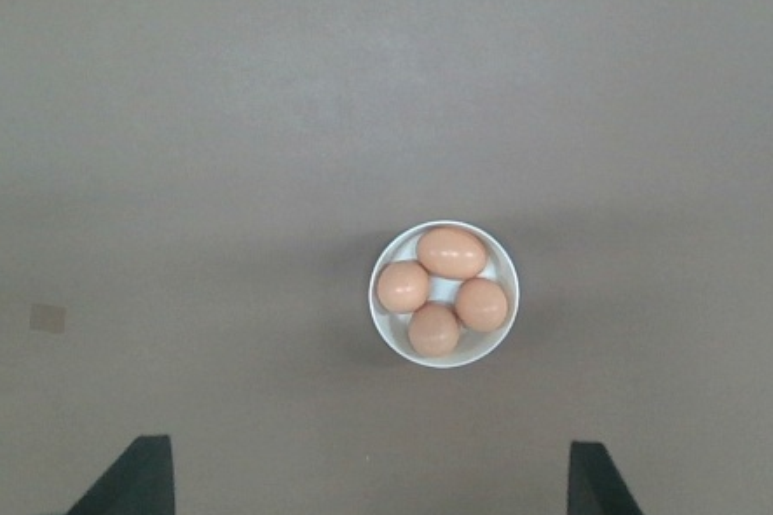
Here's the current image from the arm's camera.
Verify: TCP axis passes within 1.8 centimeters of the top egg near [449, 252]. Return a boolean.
False
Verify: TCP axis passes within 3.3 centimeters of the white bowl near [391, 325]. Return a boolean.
False
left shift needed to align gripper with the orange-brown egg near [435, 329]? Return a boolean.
False
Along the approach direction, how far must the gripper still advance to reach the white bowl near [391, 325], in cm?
37.8 centimeters in the pointing direction.
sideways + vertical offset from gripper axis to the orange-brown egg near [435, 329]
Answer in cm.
You'd move 2.5 centimeters right and 7.7 centimeters down.
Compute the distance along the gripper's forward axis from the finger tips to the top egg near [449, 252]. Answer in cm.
37.4 centimeters ahead.
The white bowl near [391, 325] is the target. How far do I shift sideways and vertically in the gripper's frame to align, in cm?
It's 1.0 centimeters left and 7.8 centimeters down in the gripper's frame.
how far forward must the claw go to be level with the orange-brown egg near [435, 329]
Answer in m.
0.366 meters.
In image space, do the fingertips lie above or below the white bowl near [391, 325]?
The fingertips appear below the white bowl near [391, 325] in the camera image.
